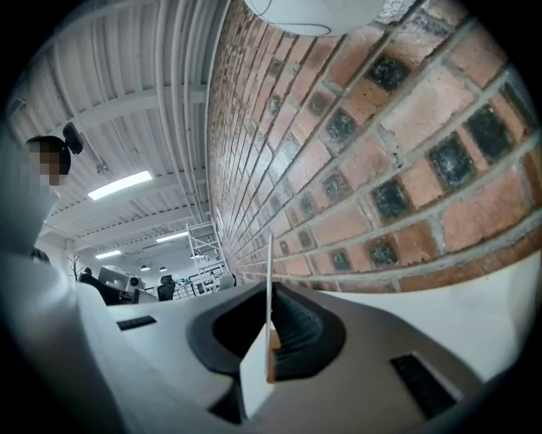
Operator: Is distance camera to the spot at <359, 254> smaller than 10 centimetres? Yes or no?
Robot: no
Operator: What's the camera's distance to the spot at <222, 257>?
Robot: Close to 260.2 centimetres.
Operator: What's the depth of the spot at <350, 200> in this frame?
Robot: Depth: 16.9 centimetres.
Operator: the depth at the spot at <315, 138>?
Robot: It's about 19.0 centimetres away.
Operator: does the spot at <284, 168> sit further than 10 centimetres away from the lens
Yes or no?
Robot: yes
